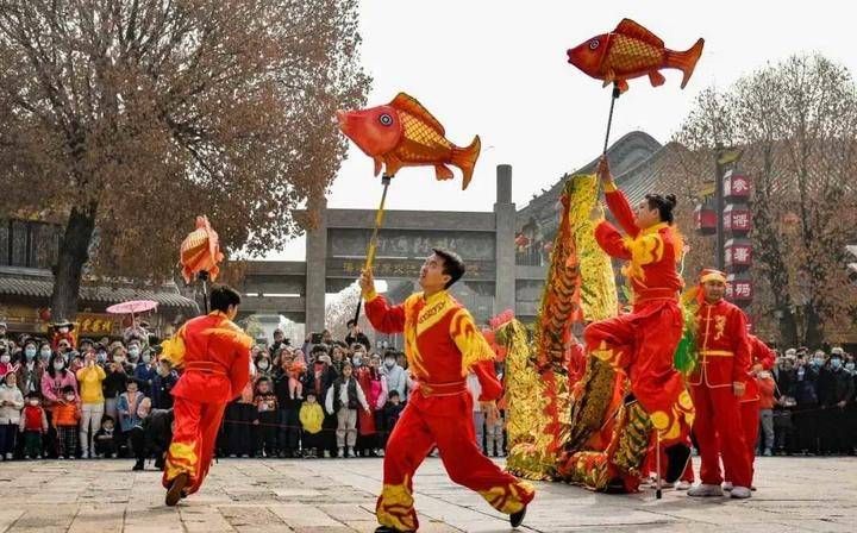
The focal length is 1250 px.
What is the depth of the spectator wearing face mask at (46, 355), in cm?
1660.9
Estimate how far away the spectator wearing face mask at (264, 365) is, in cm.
1768.8
